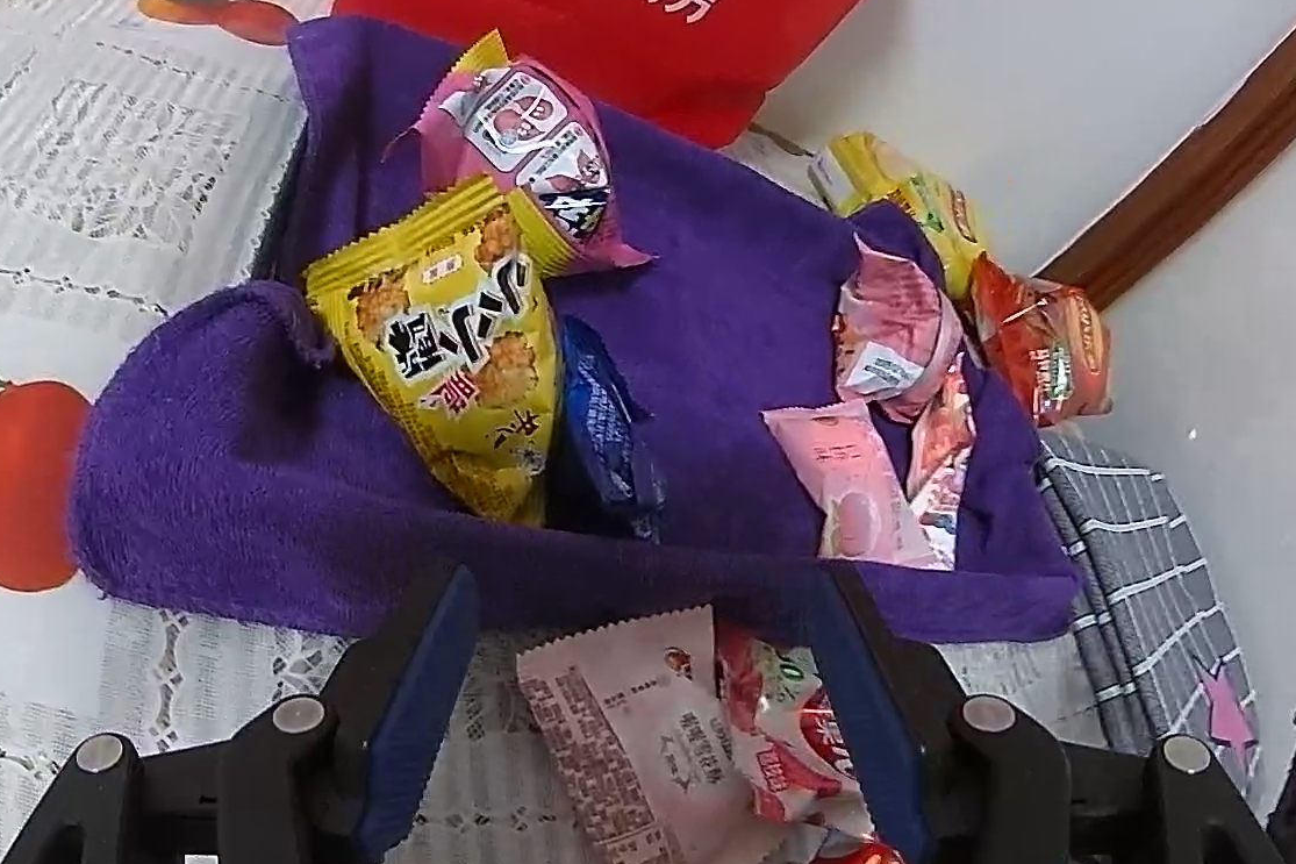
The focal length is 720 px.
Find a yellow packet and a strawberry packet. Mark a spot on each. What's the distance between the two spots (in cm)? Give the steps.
Yellow packet: at (456, 351), depth ≈ 15.8 cm
Strawberry packet: at (795, 735), depth ≈ 16.6 cm
Difference in the image plane ≈ 12.7 cm
Depth difference = 16.6 - 15.8 = 0.8 cm
Straight-line distance = sqrt(difference in the image plane^2 + depth difference^2) = sqrt(12.7^2 + 0.8^2) = 12.7 cm
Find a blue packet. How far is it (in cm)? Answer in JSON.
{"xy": [603, 433], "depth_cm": 17.9}
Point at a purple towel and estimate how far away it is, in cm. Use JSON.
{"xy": [714, 329], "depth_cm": 29.0}
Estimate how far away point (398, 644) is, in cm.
8.8
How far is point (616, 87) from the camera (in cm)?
33.0
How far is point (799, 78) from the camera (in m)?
0.464
